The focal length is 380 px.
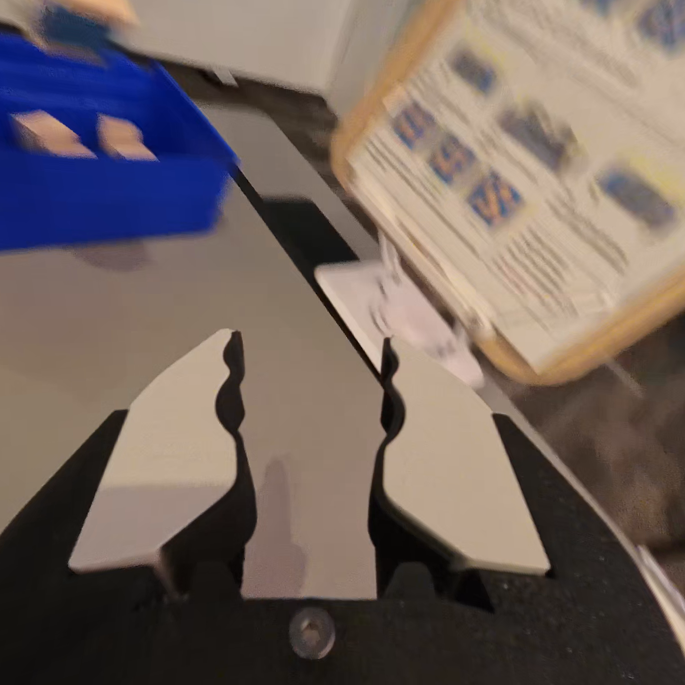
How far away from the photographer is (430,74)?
0.383 m

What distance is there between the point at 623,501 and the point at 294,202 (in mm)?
1844

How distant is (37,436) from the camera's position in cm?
25.9

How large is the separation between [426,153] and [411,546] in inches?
15.18

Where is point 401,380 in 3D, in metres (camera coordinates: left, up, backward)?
(-0.015, -0.010, -0.103)

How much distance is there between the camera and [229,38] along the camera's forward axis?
8.737 feet

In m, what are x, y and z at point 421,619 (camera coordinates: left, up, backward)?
(-0.010, -0.036, -0.049)

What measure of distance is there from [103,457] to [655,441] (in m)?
2.639

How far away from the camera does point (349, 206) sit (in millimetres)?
2341

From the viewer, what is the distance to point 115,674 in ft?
0.131

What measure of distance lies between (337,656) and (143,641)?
0.024 m

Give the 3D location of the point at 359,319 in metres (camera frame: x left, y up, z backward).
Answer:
(-0.018, 0.029, -0.496)

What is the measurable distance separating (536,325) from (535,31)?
0.235 meters

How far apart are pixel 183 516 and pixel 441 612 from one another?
0.141 feet

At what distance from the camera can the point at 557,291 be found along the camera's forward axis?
1.043ft

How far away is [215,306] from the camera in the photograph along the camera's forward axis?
411mm

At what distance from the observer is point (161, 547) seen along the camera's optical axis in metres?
0.057

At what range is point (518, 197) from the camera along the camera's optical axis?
336mm
